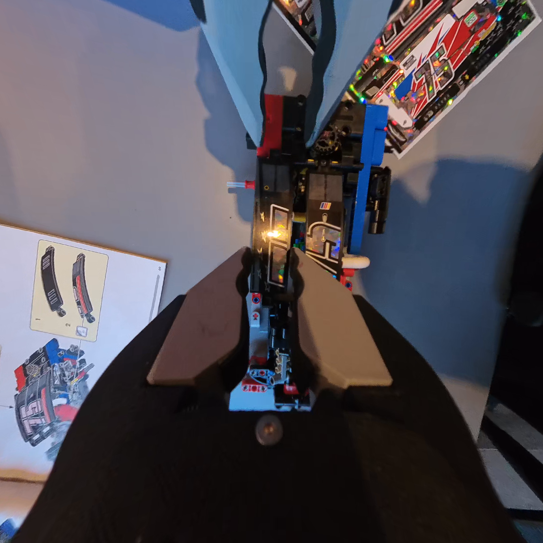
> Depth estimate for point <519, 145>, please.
The depth is 21.0 cm.
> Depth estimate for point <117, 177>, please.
The depth is 19.6 cm.
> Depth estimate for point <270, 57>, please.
The depth is 18.8 cm.
